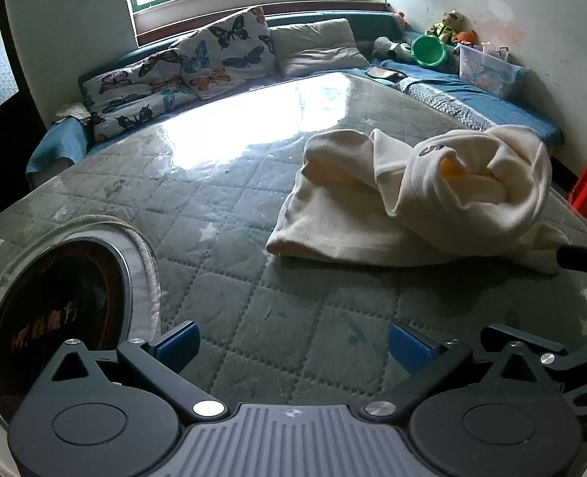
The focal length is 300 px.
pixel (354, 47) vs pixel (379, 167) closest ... Pixel (379, 167)
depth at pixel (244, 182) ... 32 cm
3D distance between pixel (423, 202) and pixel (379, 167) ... 6 cm
